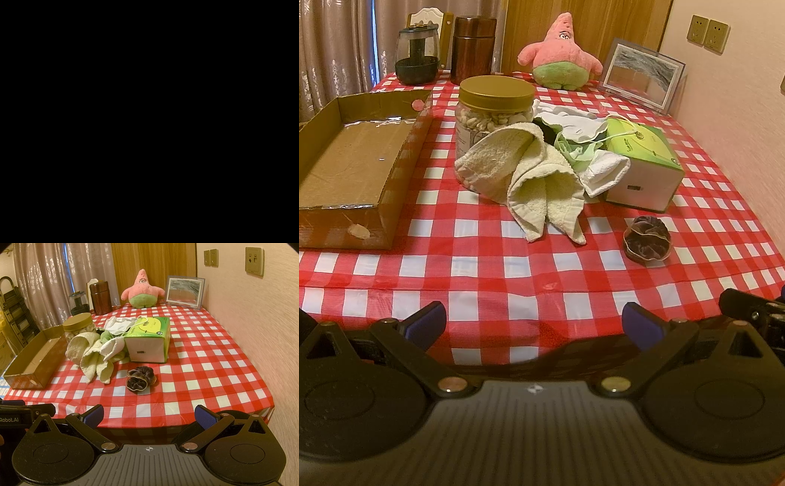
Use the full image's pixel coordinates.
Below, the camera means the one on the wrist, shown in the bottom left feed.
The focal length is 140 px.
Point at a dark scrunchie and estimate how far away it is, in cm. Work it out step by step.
Position in the image: (140, 380)
Edge pixels: (126, 385), (153, 372)
Size in pixels = sqrt((153 - 126)^2 + (385 - 372)^2) = 30 px
Real size: about 6.5 cm
Distance from the camera = focal length * real size / size in pixels = 140 * 6.5 / 30 = 30.3 cm
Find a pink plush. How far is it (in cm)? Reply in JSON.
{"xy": [143, 292], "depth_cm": 63.4}
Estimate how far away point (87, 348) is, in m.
0.335
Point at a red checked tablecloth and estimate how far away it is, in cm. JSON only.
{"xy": [205, 359], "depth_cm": 35.4}
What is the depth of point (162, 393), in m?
0.285
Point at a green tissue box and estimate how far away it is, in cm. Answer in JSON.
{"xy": [149, 340], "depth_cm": 31.1}
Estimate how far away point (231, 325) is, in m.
0.429
